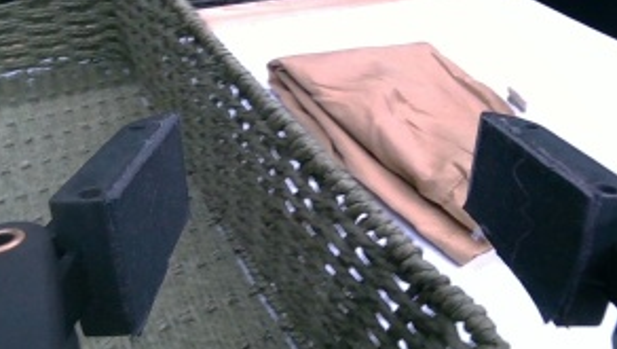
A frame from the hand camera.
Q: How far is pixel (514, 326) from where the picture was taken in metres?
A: roughly 0.244 m
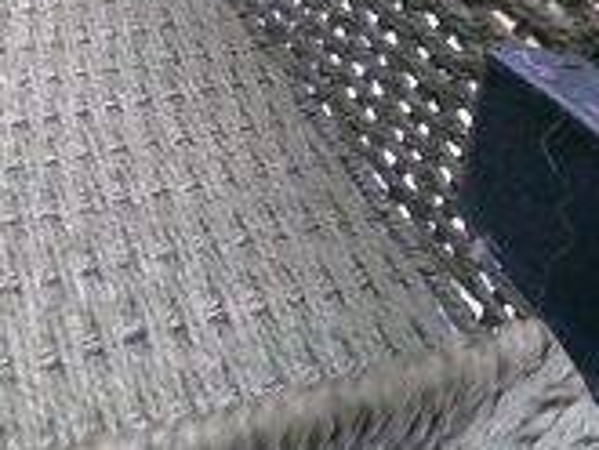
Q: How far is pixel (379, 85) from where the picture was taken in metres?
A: roughly 0.265 m
